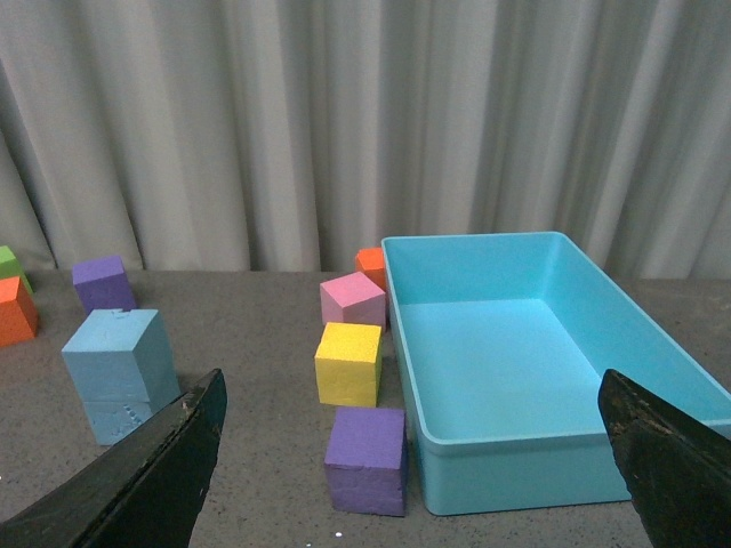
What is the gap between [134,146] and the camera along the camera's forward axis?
647mm

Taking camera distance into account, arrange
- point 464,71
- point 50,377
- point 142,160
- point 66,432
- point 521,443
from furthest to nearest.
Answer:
point 142,160, point 464,71, point 50,377, point 66,432, point 521,443

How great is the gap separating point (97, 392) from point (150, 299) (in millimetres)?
277

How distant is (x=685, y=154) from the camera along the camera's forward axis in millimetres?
639

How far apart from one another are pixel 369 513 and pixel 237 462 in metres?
0.130

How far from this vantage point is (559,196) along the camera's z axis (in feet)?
2.189

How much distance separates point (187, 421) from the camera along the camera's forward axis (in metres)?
0.082

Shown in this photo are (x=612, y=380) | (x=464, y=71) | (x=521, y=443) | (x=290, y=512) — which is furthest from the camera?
(x=464, y=71)

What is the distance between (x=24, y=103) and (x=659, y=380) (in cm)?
78.9

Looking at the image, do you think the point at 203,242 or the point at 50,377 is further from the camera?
the point at 203,242

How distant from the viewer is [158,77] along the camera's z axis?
569 millimetres

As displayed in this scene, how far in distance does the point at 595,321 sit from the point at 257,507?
1.317ft

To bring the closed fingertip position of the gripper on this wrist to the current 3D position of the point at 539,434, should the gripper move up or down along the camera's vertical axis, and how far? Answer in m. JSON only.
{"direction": "down", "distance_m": 0.085}

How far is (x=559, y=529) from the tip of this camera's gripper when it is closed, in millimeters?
339

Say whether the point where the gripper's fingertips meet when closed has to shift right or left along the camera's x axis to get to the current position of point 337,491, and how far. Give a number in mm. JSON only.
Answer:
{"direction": "left", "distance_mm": 30}

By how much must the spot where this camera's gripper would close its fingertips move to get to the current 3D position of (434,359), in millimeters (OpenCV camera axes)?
(72, 70, 430)

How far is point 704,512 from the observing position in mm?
72

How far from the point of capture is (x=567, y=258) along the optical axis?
580 mm

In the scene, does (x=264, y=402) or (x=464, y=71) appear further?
(x=464, y=71)

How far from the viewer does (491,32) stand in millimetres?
548

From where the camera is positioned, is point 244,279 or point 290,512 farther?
point 244,279

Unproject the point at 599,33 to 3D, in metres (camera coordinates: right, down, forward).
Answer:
(0.295, -0.311, 0.570)

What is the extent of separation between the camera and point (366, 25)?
563 millimetres

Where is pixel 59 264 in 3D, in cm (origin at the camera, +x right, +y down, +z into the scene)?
(-50.2, -2.5, 74.0)

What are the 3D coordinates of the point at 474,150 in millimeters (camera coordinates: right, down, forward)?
(150, -179, 627)

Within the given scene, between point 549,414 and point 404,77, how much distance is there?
469 millimetres

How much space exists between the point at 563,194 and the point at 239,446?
0.560 meters
